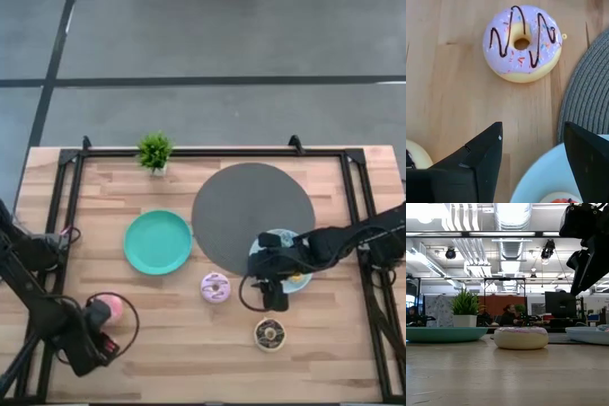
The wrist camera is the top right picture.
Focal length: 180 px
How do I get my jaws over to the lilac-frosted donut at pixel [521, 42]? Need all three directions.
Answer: You'd move 8 millimetres to the left, 45 millimetres up and 120 millimetres forward.
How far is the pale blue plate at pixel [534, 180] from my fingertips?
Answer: About 95 millimetres.
